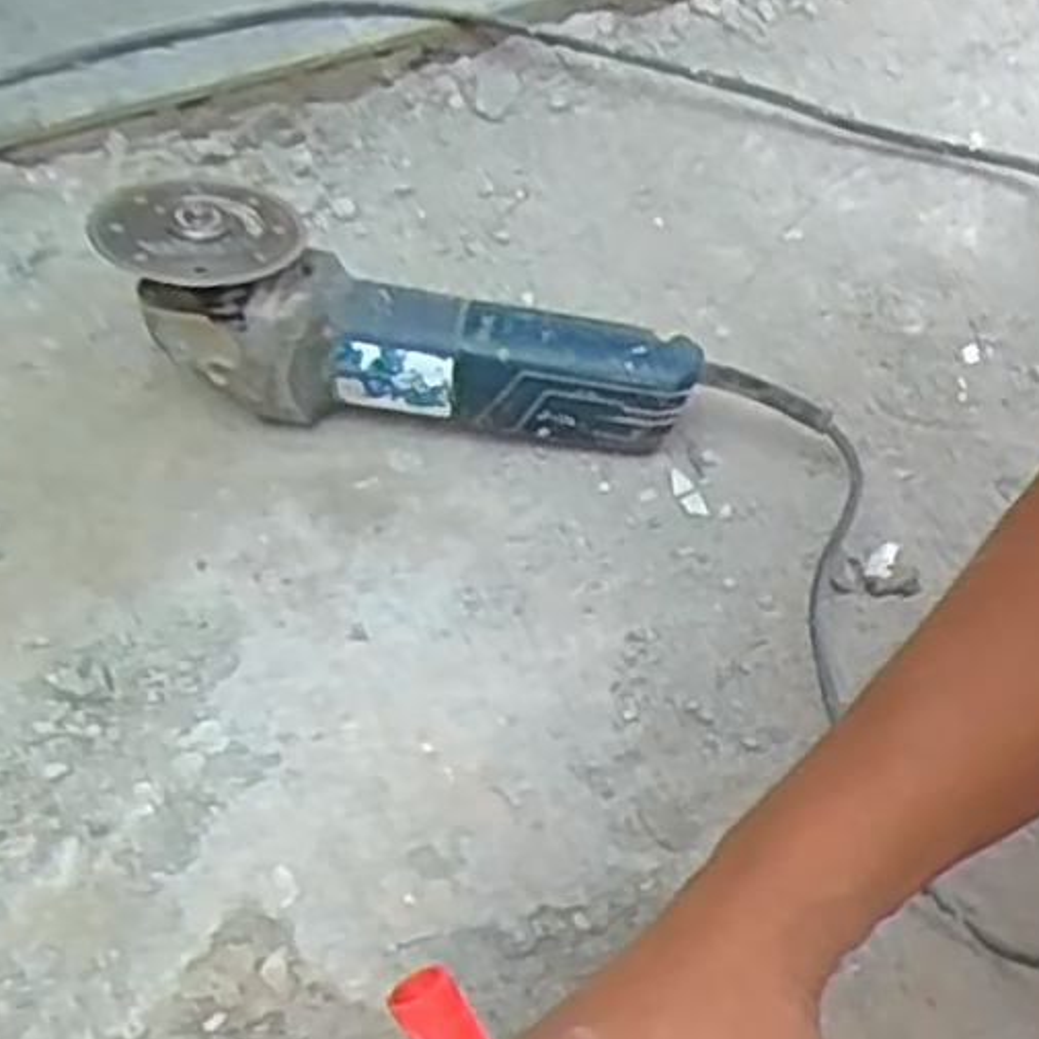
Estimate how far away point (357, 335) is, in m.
0.65
